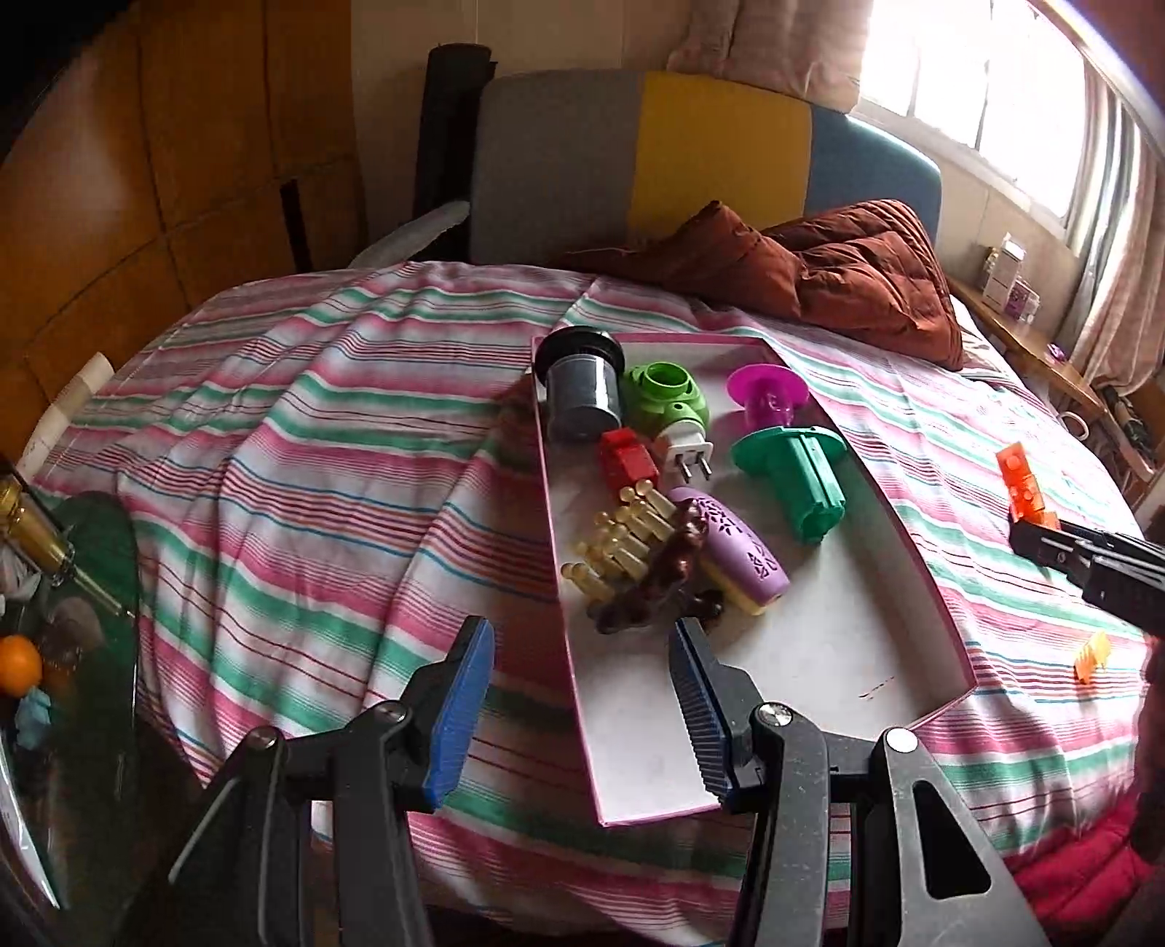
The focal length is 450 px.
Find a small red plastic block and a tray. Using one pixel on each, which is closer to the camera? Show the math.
Small red plastic block: at (625, 458), depth ≈ 21.9 cm
Tray: at (859, 645), depth ≈ 18.6 cm
Depths: 18.6 < 21.9
Closer: tray
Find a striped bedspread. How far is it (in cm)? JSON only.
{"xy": [321, 462], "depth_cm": 26.7}
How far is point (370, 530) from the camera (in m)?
0.229
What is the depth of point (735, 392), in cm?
28.4
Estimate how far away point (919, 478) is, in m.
0.283
